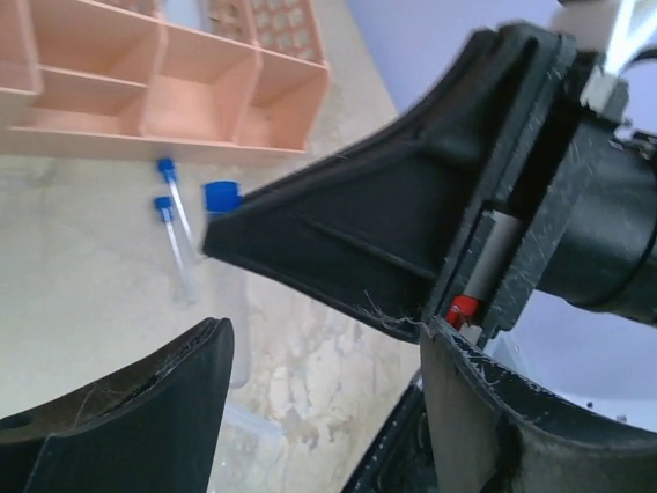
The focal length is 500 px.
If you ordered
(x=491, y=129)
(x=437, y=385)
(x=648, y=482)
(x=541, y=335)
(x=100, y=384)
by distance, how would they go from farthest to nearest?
1. (x=541, y=335)
2. (x=491, y=129)
3. (x=437, y=385)
4. (x=100, y=384)
5. (x=648, y=482)

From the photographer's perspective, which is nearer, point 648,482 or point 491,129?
point 648,482

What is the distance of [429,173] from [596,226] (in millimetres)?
53

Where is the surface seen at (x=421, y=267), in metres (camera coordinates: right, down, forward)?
(0.029, 0.007, 0.152)

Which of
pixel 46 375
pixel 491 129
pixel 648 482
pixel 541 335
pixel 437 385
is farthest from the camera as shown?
pixel 541 335

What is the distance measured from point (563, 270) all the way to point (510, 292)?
0.024 metres

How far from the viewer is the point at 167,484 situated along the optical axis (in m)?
0.095

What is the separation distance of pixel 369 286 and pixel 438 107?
0.060 meters

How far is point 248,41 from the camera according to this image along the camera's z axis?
383 millimetres

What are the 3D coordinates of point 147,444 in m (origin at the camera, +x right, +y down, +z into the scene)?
(-0.031, 0.034, 0.086)

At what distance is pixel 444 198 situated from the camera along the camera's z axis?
0.149m

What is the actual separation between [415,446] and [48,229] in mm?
409

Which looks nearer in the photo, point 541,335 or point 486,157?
point 486,157

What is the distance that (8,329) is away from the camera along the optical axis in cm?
30.1

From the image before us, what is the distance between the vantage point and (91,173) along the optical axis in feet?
1.174

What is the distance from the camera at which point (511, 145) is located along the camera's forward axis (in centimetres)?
13.5

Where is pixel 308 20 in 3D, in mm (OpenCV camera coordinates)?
(-18, -203, 446)

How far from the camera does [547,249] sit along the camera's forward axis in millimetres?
139

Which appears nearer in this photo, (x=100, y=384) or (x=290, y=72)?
(x=100, y=384)

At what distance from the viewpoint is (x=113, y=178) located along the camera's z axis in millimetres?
369

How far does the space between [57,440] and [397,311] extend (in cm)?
11.6

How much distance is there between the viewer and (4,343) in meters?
0.297

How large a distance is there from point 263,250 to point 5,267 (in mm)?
223
